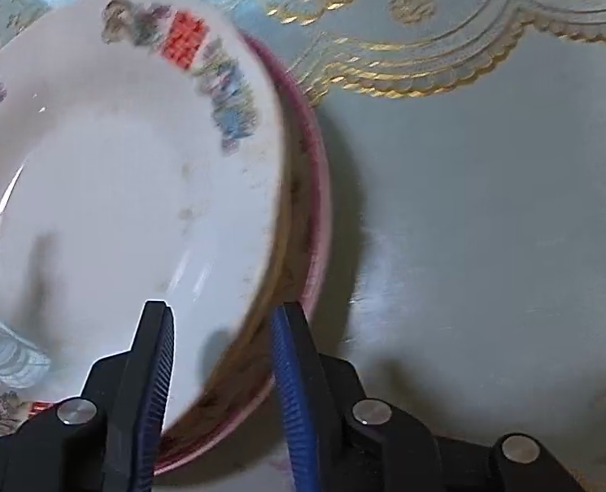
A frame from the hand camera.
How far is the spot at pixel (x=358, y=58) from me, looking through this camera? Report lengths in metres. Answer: Around 0.20 m
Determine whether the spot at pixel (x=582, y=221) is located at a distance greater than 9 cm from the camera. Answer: Yes
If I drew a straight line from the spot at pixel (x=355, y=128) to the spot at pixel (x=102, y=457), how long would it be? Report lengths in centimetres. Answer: Around 16 cm
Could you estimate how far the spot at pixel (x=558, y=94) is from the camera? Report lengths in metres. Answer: Around 0.17 m
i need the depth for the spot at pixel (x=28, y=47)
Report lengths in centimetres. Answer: Around 20 cm
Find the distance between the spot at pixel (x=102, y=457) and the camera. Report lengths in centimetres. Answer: Around 7 cm
